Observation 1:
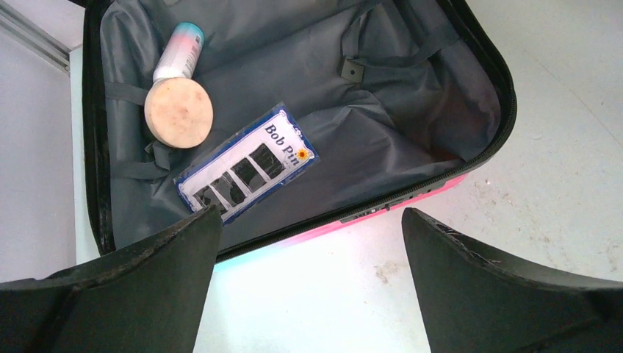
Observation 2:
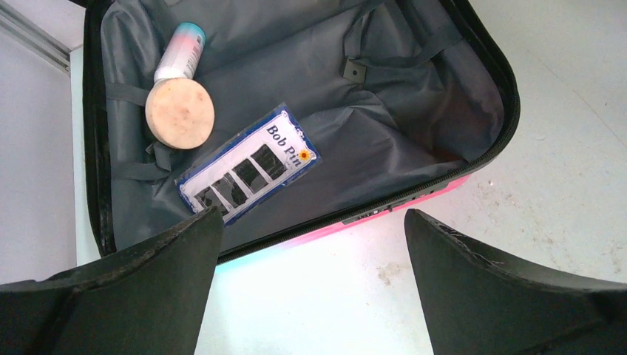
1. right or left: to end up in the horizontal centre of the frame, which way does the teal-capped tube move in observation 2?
right
